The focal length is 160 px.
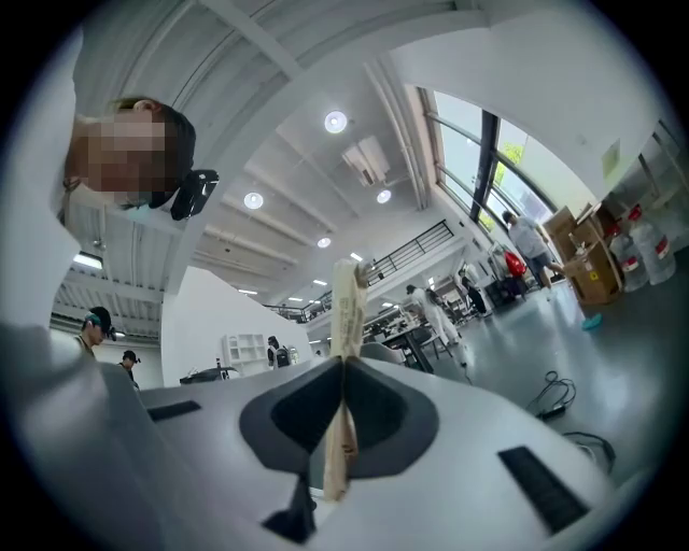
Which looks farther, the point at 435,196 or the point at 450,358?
the point at 435,196

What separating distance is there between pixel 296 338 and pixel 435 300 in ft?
13.759

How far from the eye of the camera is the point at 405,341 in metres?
1.775

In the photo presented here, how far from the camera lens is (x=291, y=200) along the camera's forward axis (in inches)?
217.45

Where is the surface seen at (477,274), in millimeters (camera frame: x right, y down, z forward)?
(4719, -72, 4954)

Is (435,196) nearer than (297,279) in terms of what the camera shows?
Yes

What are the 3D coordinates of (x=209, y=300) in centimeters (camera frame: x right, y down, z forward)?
(-320.0, 55.3, 305.2)

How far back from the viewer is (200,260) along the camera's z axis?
19.722 ft

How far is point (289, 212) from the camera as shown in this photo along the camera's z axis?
19.963ft

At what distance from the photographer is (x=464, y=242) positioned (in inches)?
195.79

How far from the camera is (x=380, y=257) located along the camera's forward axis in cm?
690.3

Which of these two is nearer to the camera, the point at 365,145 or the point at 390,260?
the point at 365,145

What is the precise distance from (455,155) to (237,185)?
6511mm

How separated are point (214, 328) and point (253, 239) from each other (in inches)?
191.16

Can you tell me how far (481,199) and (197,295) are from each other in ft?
22.991

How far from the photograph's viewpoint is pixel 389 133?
390.7cm

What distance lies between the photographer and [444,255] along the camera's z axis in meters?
5.325

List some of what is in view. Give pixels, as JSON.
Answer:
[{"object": "flat wooden toothbrush", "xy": [347, 307]}]
